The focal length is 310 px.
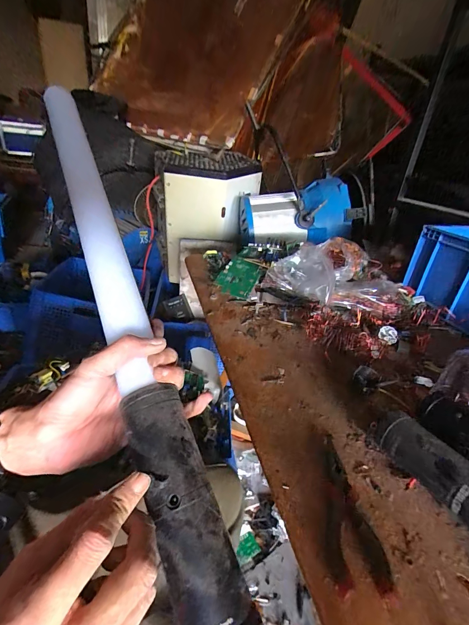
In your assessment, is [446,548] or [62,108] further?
[62,108]

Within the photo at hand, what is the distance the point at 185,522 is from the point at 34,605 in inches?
3.40

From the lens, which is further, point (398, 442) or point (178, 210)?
point (178, 210)

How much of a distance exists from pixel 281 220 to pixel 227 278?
643 mm

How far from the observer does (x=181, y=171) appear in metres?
1.37

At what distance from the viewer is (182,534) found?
0.21 metres

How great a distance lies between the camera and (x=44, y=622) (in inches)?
6.01

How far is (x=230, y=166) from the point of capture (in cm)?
146.0

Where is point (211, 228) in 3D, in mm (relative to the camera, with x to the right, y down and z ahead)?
(-112, -411, 1504)

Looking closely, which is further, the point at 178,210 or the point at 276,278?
the point at 178,210

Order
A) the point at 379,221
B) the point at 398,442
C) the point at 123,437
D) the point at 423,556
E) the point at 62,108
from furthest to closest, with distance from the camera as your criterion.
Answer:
1. the point at 379,221
2. the point at 62,108
3. the point at 398,442
4. the point at 423,556
5. the point at 123,437

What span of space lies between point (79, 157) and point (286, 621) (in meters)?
1.12

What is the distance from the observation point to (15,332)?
1.57 meters

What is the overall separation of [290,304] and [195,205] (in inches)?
37.01

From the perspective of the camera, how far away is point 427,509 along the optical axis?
0.34 metres

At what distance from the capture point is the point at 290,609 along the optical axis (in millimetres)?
817

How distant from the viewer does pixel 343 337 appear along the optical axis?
1.872 ft

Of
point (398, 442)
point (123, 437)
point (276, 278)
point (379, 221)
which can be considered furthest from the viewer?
point (379, 221)

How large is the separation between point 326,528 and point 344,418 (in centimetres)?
15.9

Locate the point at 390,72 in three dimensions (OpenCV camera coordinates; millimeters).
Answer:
(854, -1313, 1678)

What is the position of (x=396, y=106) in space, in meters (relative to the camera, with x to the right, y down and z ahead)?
(0.960, -1.222, 1.823)

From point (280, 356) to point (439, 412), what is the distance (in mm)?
242

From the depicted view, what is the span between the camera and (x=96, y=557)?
17.2 centimetres
